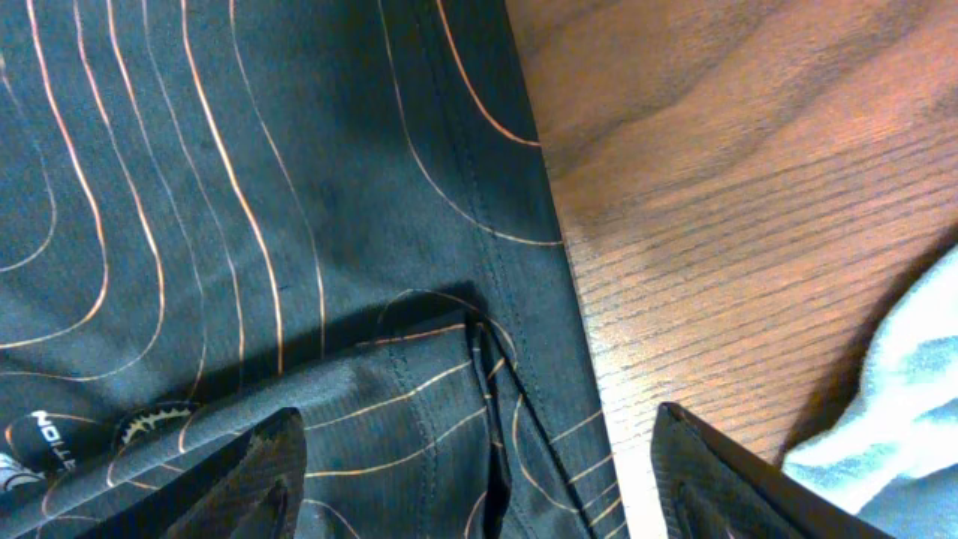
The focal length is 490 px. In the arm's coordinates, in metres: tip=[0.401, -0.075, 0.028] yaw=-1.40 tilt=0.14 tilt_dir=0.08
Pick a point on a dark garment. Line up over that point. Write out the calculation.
Dark garment: at (280, 238)
Going straight down, the gripper lands at: (473, 362)
Offset right in the image: about -0.049 m
Offset up in the image: about 0.033 m
Image right, in the arm's axes = (cos(yaw), sin(yaw)) = (cos(-1.40), sin(-1.40)) = (0.170, -0.985)
Image up, in the arm's axes = (-sin(yaw), cos(yaw)) = (0.985, 0.170)
Move = offset right * image right + offset up * image up = -0.049 * (0.170, -0.985) + 0.033 * (0.985, 0.170) = (0.024, 0.054) m
Goal = tip + move = (0.401, -0.075) + (0.024, 0.054) = (0.425, -0.021) m
Length of the move = sqrt(0.024^2 + 0.054^2) = 0.059 m
Lined up before the move (within 0.02 m)? 0.059 >= 0.02, so no
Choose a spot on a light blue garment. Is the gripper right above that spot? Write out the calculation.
Light blue garment: at (876, 464)
Going straight down, the gripper lands at: (473, 362)
Offset right in the image: about 0.112 m
Offset up in the image: about -0.029 m
Image right, in the arm's axes = (cos(yaw), sin(yaw)) = (cos(-1.40), sin(-1.40)) = (0.170, -0.985)
Image up, in the arm's axes = (-sin(yaw), cos(yaw)) = (0.985, 0.170)
Move = offset right * image right + offset up * image up = 0.112 * (0.170, -0.985) + (-0.029) * (0.985, 0.170) = (-0.010, -0.115) m
Goal = tip + move = (0.401, -0.075) + (-0.010, -0.115) = (0.391, -0.190) m
Length of the move = sqrt((-0.010)^2 + (-0.115)^2) = 0.115 m
Lined up (within 0.02 m)? 0.115 >= 0.02, so no
